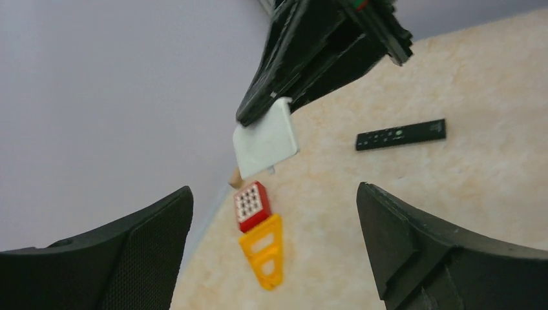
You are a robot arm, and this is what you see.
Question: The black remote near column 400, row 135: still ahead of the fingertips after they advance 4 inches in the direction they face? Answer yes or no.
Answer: yes

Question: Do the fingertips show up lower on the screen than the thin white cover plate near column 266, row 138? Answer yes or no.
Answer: yes

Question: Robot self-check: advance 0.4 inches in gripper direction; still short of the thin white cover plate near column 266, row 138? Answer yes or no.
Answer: yes

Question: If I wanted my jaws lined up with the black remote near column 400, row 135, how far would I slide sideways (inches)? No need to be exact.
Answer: 8 right

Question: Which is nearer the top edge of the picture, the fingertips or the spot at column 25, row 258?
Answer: the fingertips

